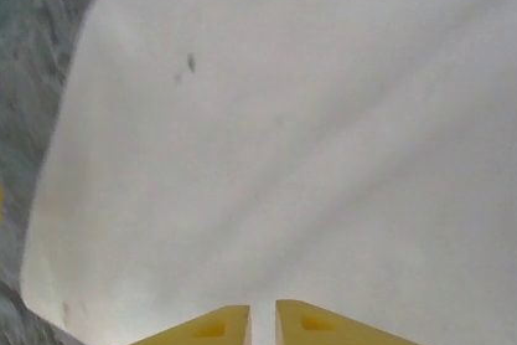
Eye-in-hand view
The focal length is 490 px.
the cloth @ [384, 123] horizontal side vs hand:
right
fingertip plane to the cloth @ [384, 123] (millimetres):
126
